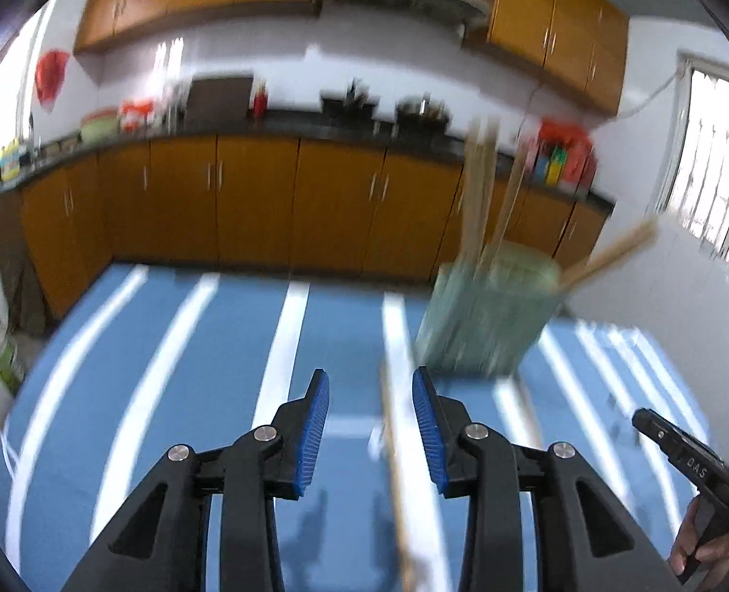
the pale green perforated utensil holder near (x=488, y=317) z distance from camera: 26.8 centimetres
camera range to the loose chopstick near (x=394, y=470): 23.0 centimetres
Euclidean the loose chopstick near (x=394, y=470)–the pale green perforated utensil holder near (x=488, y=317): 16.8 centimetres
foreground pick, the surface at (x=316, y=538) vs the surface at (x=296, y=227): The surface at (x=316, y=538)
direct distance the surface at (x=457, y=352)–the surface at (x=316, y=538): 22.8 centimetres
the surface at (x=457, y=352) depth estimate: 30.2 centimetres
the surface at (x=520, y=293) camera range: 24.9 centimetres
